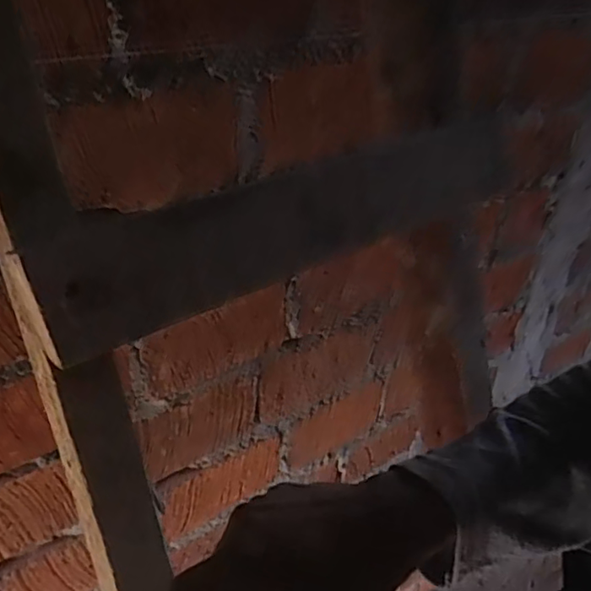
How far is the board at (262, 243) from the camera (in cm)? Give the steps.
Edges: (29, 315), (490, 128)
True size ≈ 34.1 cm
Size in the image = √((490 - 29)² + (315 - 128)²) = 497 px
Focal length ≈ 570 px
Depth = focal length × true size / size in the image = 570 × 34.1 / 497 = 39.1 cm
